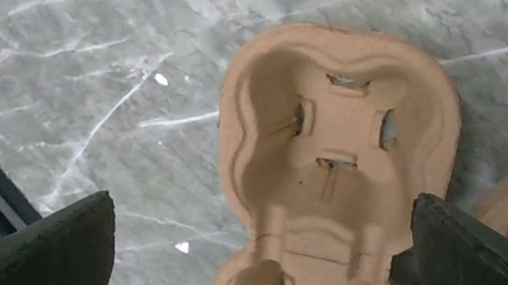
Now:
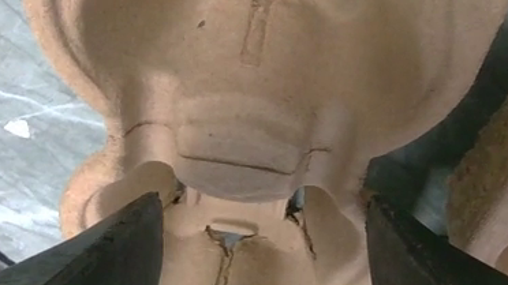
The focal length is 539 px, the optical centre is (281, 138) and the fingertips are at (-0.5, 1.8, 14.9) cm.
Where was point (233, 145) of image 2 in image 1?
[315, 245]
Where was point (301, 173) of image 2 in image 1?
[353, 268]
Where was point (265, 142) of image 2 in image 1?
[332, 244]
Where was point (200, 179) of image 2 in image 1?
[295, 267]
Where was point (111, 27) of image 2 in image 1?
[255, 182]
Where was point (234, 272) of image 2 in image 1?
out of view
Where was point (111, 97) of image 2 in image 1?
[252, 216]
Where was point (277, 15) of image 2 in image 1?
[342, 178]
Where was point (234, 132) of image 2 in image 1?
[315, 237]
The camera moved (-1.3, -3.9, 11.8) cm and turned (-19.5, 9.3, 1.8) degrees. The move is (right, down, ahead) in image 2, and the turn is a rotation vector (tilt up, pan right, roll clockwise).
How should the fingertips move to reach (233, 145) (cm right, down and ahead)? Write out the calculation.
In image 1: (315, 245)
Lens distortion: small
Corrected for the turn = (315, 245) rotated by (19.5, -9.3, -1.8) degrees = (227, 60)
Parallax in y = 60 - 145 = -85 px
Pixels from centre = 60 - 138 = -78 px
Depth = (focal length * move down - pixels from centre * move ahead) / parallax = (539 * (-3.9) - (-78) * 11.8) / (-85) = (-2102.1 - (-920.4)) / (-85) = -1181.7 / (-85) = 13.9 cm
Right of the camera = (x - centre x) * depth / focal length = (233 - 281) * 13.9 / 539 = -1.2 cm
Down from the camera = (y - centre y) * depth / focal length = (145 - 138) * 13.9 / 539 = 0.2 cm
From the fingertips = (right, down, depth) - fingertips = (-1.2, 0.2, 13.9) - (-0.5, 1.8, 14.9) = (-0.7, -1.6, -1.0) cm
Is that point where the fingertips would close? no
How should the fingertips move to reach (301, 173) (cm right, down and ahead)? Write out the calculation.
In image 1: (353, 268)
Lens distortion: small
Corrected for the turn = (353, 268) rotated by (19.5, -9.3, -1.8) degrees = (265, 80)
Parallax in y = 80 - 173 = -93 px
Pixels from centre = 80 - 138 = -58 px
Depth = (focal length * move down - pixels from centre * move ahead) / parallax = (539 * (-3.9) - (-58) * 11.8) / (-93) = (-2102.1 - (-684.4)) / (-93) = -1417.7 / (-93) = 15.2 cm
Right of the camera = (x - centre x) * depth / focal length = (301 - 281) * 15.2 / 539 = 0.6 cm
Down from the camera = (y - centre y) * depth / focal length = (173 - 138) * 15.2 / 539 = 1.0 cm
From the fingertips = (right, down, depth) - fingertips = (0.6, 1.0, 15.2) - (-0.5, 1.8, 14.9) = (1.1, -0.8, 0.3) cm
Is that point where the fingertips would close? maybe
